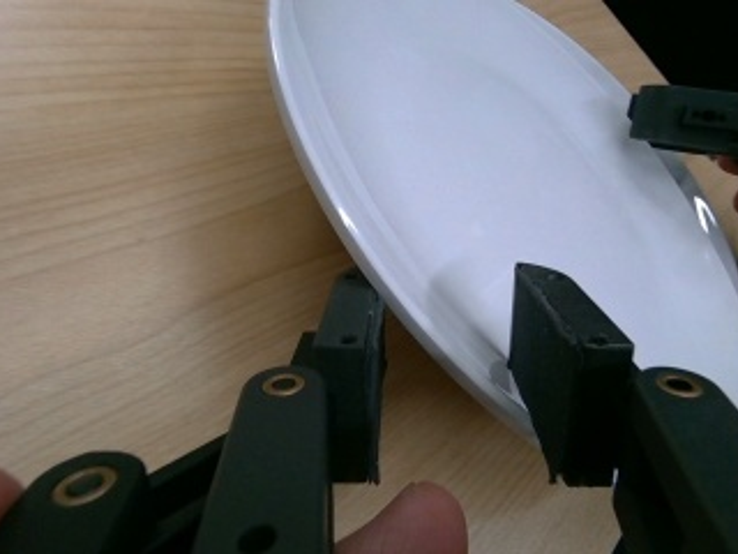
Would you say the point at (259, 137) lies more than 0.09 metres from where the camera is?
Yes.
What's the range from the camera to the point at (10, 425)? No need to be exact.
0.09 metres.
how much further is the point at (56, 153) than the point at (480, 372) from the cam
No need to be exact.
0.03 metres.
What is the distance between the camera and the point at (423, 128)? No need to be exact.
0.18 metres.
How far from the camera would you say the point at (439, 28) is? No need to be exact.
0.20 metres.
Between the point at (10, 425) and the point at (598, 35), how far is it? No need to be exact.
0.40 metres.
